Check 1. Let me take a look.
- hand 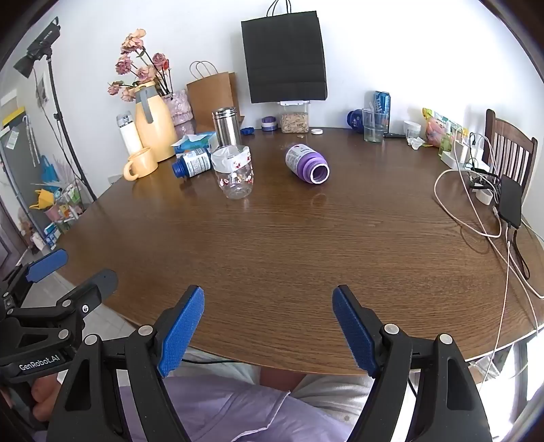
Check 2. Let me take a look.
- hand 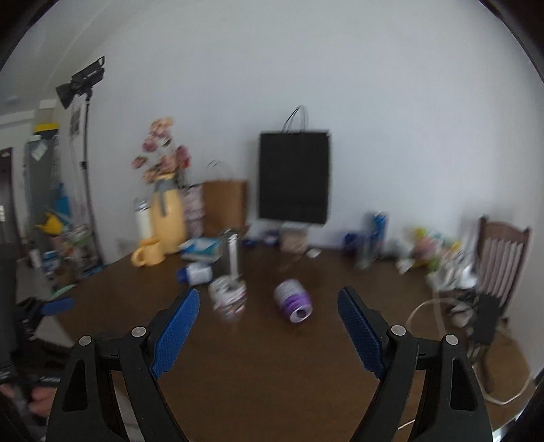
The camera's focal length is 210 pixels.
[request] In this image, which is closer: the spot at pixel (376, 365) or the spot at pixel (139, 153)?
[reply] The spot at pixel (376, 365)
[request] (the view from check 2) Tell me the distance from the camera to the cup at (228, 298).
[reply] 39.5 cm
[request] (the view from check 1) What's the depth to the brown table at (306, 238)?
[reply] 29.4 cm
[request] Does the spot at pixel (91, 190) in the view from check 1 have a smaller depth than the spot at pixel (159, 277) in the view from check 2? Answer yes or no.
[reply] No
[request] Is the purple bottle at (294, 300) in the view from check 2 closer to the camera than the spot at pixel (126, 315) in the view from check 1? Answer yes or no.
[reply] No
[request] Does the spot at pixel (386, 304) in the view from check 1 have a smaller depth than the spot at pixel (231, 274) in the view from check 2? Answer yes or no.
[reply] Yes
